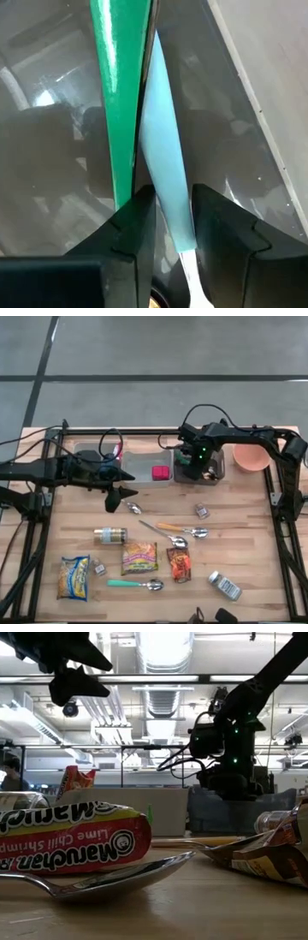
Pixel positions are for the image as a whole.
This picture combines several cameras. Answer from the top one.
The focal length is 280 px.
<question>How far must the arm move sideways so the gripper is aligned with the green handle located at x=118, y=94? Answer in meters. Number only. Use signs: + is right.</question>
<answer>-0.020</answer>
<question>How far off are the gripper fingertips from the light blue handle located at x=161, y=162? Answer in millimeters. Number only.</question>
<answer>27</answer>
